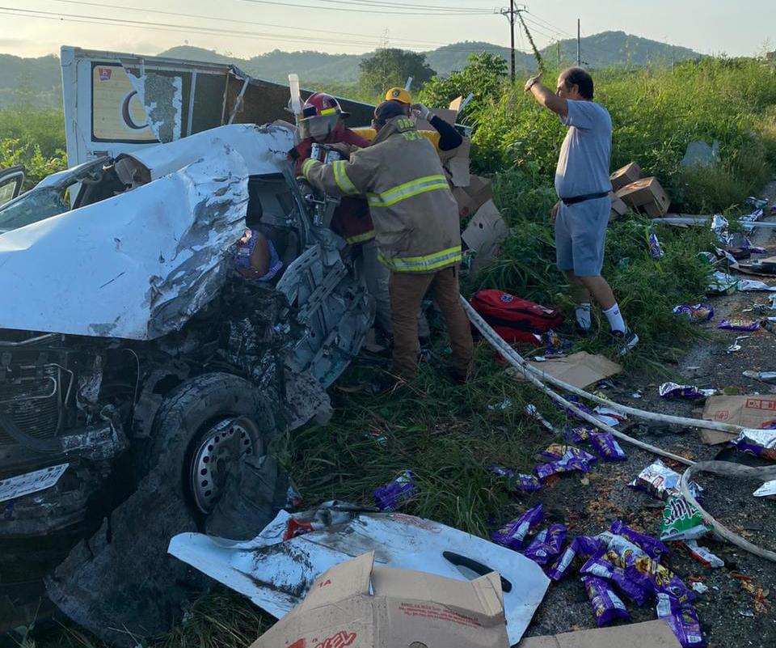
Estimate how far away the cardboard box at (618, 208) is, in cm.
700.4
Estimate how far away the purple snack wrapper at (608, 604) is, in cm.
247.5
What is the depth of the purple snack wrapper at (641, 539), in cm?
278.7
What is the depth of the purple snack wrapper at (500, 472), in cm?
337.5
